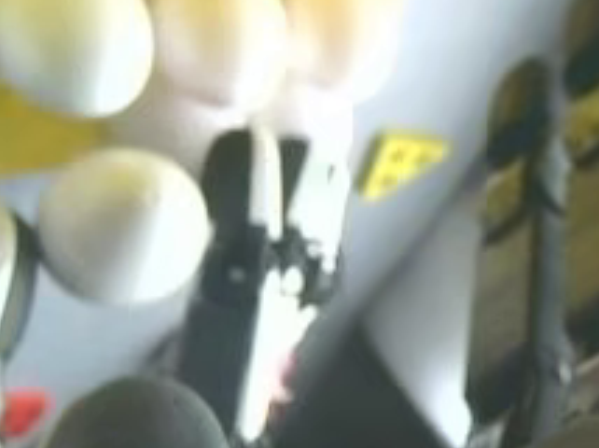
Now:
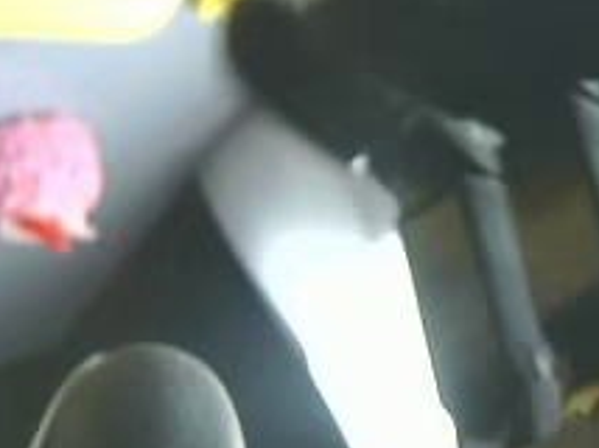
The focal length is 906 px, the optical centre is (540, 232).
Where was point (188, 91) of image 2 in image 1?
[358, 260]
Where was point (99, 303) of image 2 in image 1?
[284, 446]
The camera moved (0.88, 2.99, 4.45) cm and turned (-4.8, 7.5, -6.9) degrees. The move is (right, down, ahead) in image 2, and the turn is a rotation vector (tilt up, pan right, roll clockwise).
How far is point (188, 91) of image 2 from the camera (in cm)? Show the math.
Match in image 1: (358, 260)
Lens distortion: small
With the camera's turn undone = (358, 260) rotated by (4.8, -7.5, 6.9) degrees = (233, 153)
Shift in y = 153 − 91 = 62 px
Pixels from centre = 153 − 232 = -79 px
Depth = (focal length × move down − pixels from centre × move ahead) ÷ shift = (906 × 2.99 − (-79) × 4.45) ÷ 62 = (2708.94 − (-351.55)) ÷ 62 = 3060.49 ÷ 62 = 49.4 cm
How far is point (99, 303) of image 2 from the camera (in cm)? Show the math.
Match in image 1: (284, 446)
Lens distortion: small
With the camera's turn undone = (284, 446) rotated by (4.8, -7.5, 6.9) degrees = (135, 335)
Shift in x = 135 − 99 = 36 px
Pixels from centre = 135 − 540 = -405 px
Depth = (focal length × move right − pixels from centre × move ahead) ÷ shift = (906 × 0.88 − (-405) × 4.45) ÷ 36 = (797.28 − (-1802.25)) ÷ 36 = 2599.53 ÷ 36 = 72.2 cm
